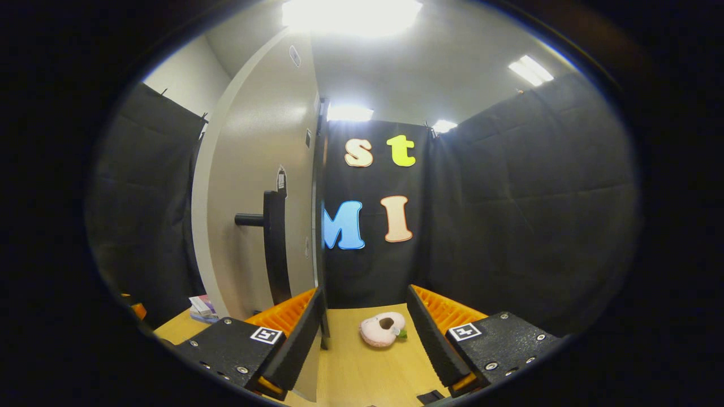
Measured in 3D, the distance from the surface at column 343, row 228 to the surface at column 405, row 254 is 37.5 cm.
Measured in 3D, the distance from the surface at column 477, row 238 to the surface at column 412, row 186 is 50.6 cm.
Measured in 3D, the distance from the surface at column 426, row 151 to the surface at column 376, row 212 is 59.5 cm.
The surface at column 405, row 254 lies at roughly 94.2 cm from the camera.
